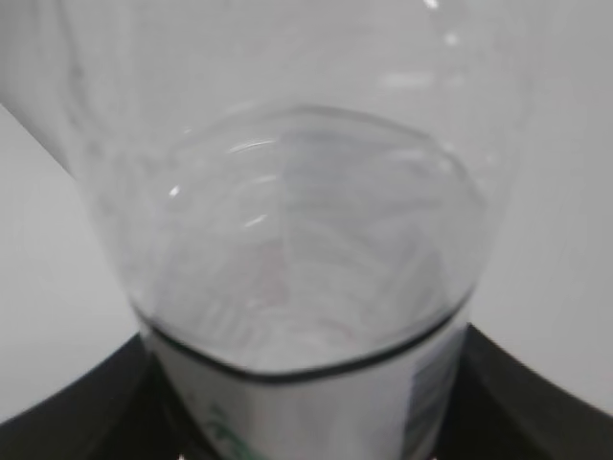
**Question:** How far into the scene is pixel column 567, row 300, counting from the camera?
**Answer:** 41 cm

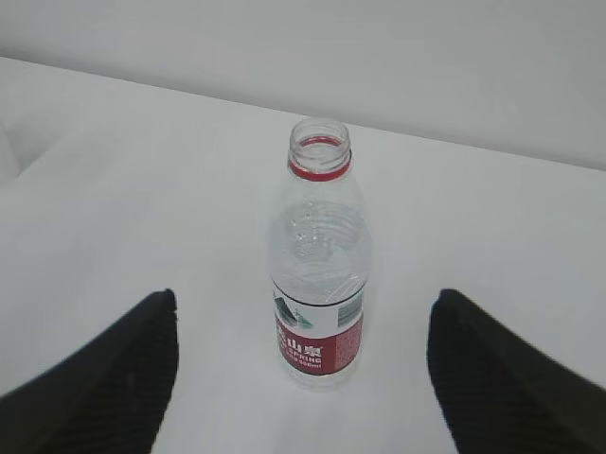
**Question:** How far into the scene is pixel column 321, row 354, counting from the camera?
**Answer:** 31 cm

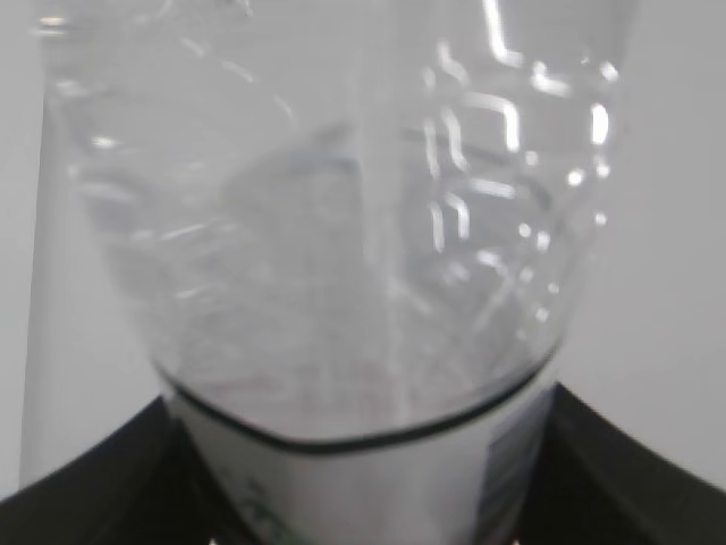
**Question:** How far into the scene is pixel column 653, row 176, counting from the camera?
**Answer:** 37 cm

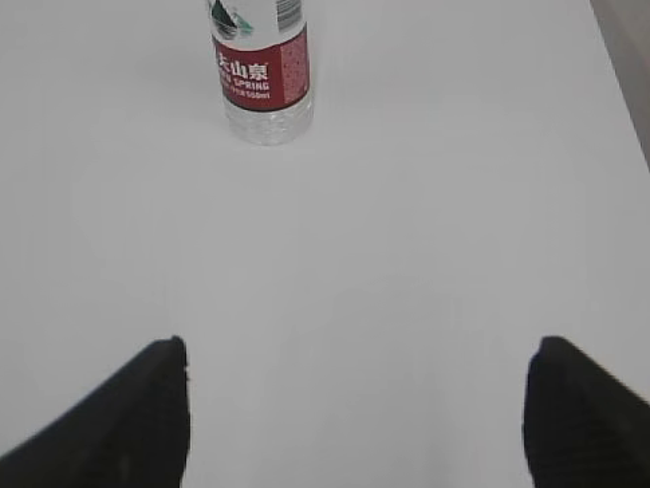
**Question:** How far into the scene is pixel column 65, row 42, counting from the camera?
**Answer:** 55 cm

